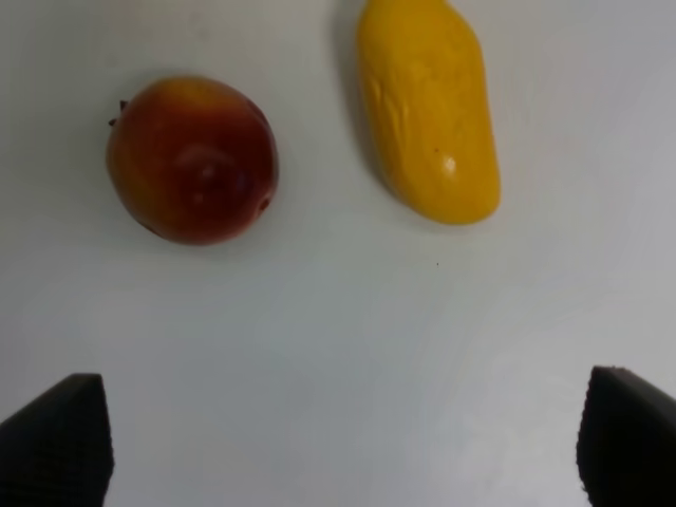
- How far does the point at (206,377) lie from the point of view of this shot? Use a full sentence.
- The camera's distance to the point at (206,377) comes out to 34.8 centimetres.
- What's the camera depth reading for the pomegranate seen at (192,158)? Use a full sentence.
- Judging by eye, the pomegranate seen at (192,158) is 27.8 centimetres from the camera.
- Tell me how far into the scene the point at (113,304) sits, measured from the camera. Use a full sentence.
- The camera is separated from the point at (113,304) by 34.8 centimetres.
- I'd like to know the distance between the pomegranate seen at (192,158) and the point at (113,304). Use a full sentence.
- The segment joining the pomegranate seen at (192,158) and the point at (113,304) has a length of 11.4 centimetres.
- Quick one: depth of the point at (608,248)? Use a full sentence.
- In this image, the depth of the point at (608,248) is roughly 35.0 centimetres.
